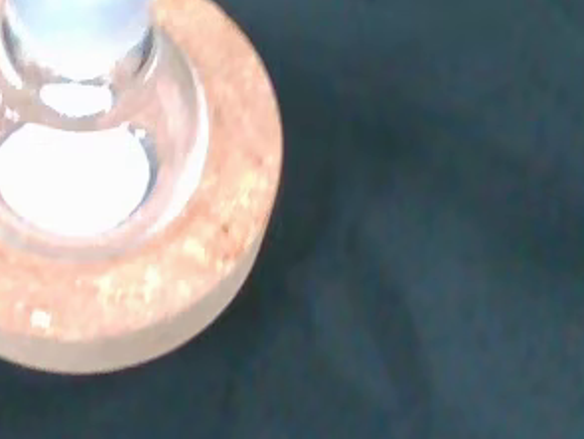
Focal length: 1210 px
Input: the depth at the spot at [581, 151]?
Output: 27.8 cm
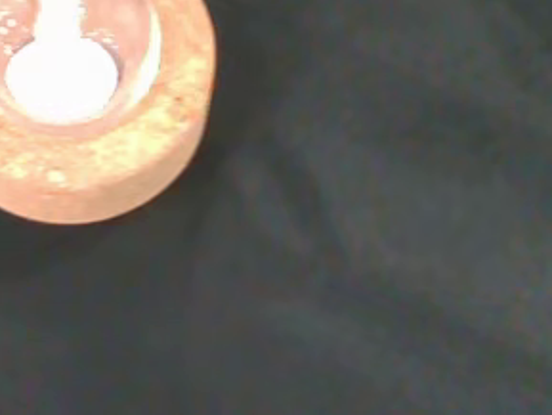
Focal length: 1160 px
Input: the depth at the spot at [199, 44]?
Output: 29.9 cm
